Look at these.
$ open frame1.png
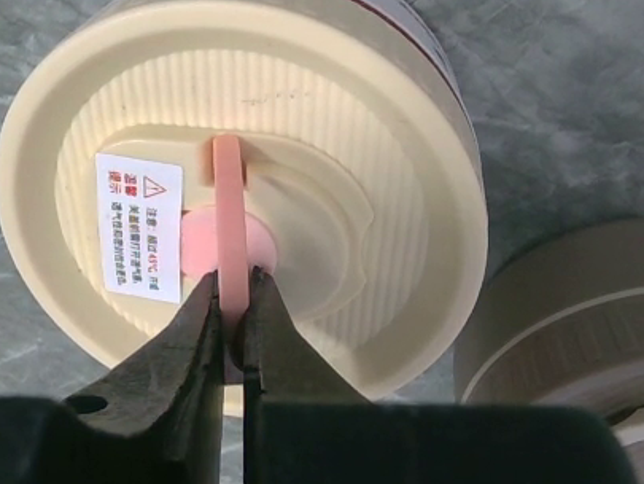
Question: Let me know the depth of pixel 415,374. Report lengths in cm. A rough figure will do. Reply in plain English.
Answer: The depth of pixel 415,374 is 16 cm.

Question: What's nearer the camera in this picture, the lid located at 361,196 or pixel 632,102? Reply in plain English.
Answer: Depth-wise, of the lid located at 361,196 and pixel 632,102, the nearer is the lid located at 361,196.

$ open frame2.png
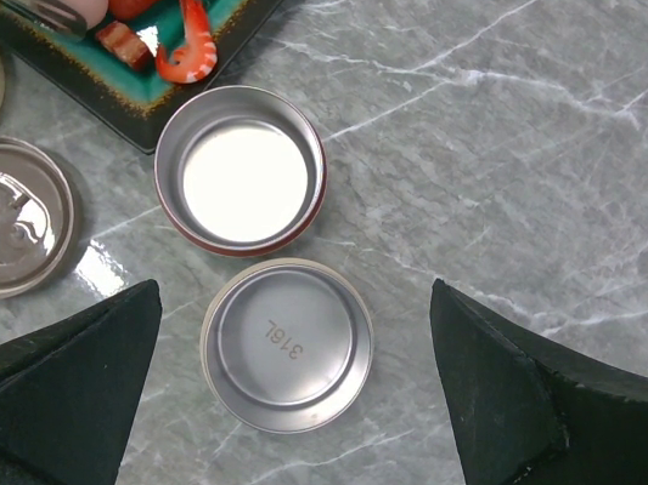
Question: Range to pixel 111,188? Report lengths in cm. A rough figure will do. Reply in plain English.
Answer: Pixel 111,188 is at a depth of 35 cm.

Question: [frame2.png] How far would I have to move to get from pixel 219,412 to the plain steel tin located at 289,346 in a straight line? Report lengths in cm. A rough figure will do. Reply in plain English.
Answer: The plain steel tin located at 289,346 lies at a distance from pixel 219,412 of about 7 cm.

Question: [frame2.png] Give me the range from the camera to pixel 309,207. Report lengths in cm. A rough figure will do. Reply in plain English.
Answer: Pixel 309,207 sits 32 cm from the camera.

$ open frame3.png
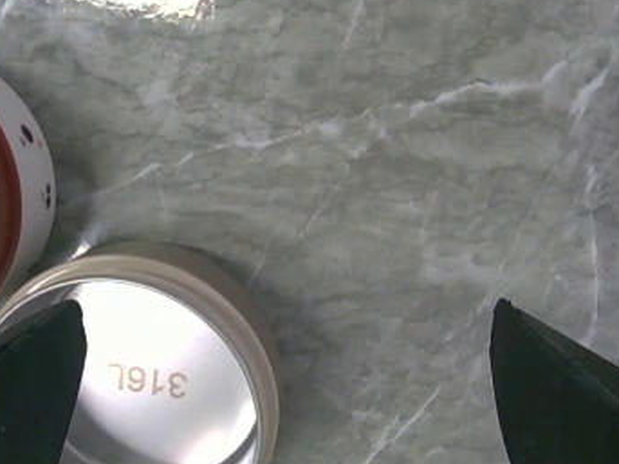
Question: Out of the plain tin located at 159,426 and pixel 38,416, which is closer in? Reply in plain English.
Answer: In the comparison between the plain tin located at 159,426 and pixel 38,416, the closer to the camera is pixel 38,416.

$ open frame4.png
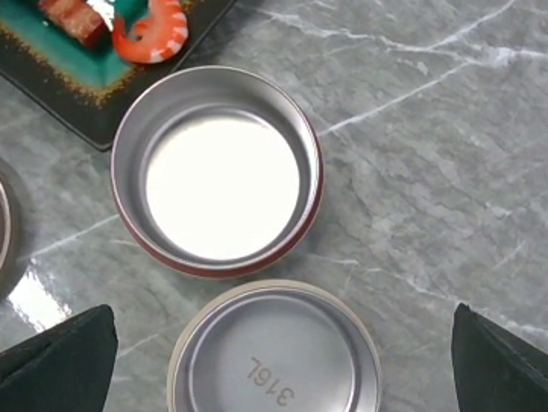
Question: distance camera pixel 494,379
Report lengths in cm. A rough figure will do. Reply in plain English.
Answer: Pixel 494,379 sits 11 cm from the camera.

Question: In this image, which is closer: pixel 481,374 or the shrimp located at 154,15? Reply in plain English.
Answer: Comparing how far pixel 481,374 and the shrimp located at 154,15 are from the camera, the nearer is pixel 481,374.

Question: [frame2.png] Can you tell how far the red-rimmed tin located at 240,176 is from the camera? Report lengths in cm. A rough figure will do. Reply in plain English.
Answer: The red-rimmed tin located at 240,176 lies at roughly 36 cm from the camera.

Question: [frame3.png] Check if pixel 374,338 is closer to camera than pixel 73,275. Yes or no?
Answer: No.

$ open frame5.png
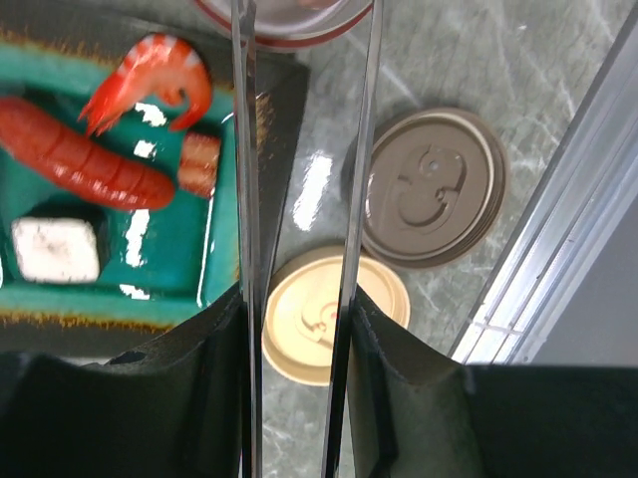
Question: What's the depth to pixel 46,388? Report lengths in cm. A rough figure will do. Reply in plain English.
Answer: Pixel 46,388 appears at a camera distance of 4 cm.

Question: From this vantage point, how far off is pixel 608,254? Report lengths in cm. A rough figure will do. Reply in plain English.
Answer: Pixel 608,254 sits 35 cm from the camera.

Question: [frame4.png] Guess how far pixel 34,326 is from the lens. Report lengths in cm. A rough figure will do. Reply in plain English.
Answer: From the lens, pixel 34,326 is about 36 cm away.

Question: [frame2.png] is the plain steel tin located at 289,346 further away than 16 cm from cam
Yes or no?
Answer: Yes.

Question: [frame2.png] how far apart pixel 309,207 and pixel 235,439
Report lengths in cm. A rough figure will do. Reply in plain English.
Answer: The distance separating pixel 309,207 and pixel 235,439 is roughly 18 cm.

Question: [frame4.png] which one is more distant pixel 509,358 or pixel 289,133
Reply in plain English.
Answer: Looking at pixel 509,358 and pixel 289,133, the one further back is pixel 289,133.

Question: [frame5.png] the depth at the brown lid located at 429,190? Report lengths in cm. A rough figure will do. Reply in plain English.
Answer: Along the camera's viewing axis, the brown lid located at 429,190 is 28 cm out.

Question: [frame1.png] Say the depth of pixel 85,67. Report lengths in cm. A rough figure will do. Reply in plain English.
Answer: The camera is separated from pixel 85,67 by 12 cm.

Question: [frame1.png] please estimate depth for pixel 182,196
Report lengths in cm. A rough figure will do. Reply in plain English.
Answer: From where the picture was taken, pixel 182,196 is about 14 cm away.

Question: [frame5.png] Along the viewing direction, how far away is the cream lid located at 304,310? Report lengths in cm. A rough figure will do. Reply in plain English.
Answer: In camera coordinates, the cream lid located at 304,310 has a depth of 30 cm.

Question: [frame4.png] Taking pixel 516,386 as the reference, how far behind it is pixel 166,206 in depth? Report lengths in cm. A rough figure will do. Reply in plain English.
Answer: With pixel 516,386 set to zero depth, pixel 166,206 sits at 26 cm.

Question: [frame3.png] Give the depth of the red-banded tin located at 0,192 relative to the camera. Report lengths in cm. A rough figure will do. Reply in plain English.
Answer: In camera coordinates, the red-banded tin located at 0,192 has a depth of 25 cm.

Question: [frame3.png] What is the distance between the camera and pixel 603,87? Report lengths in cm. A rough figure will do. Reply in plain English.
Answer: Measured from the camera, pixel 603,87 is 28 cm away.

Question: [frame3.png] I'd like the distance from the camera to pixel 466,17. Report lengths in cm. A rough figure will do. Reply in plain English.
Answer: The camera depth at pixel 466,17 is 27 cm.

